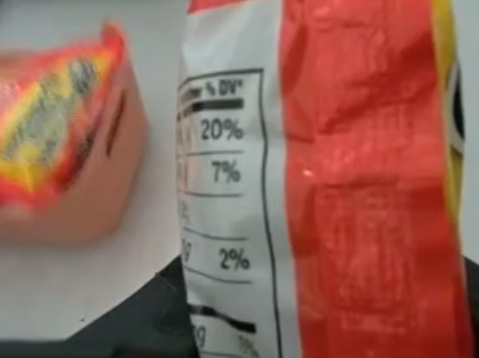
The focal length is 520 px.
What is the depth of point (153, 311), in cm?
6.5
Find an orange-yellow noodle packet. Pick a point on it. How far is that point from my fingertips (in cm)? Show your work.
Where the fingertips would meet: pixel (314, 245), depth ≈ 11.0 cm
Orange-yellow noodle packet: pixel (334, 134), depth ≈ 5.8 cm
Forward = object depth - fingertip depth = 5.8 - 11.0 = -5.2 cm
Right of the fingertips ≈ -0.2 cm
Down from the fingertips ≈ -2.1 cm
Distance = √(forward² + right² + down²) = √((-5.2)² + (-0.2)² + (-2.1)²) = 5.6 cm
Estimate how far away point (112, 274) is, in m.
0.329
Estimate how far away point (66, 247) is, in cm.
34.2
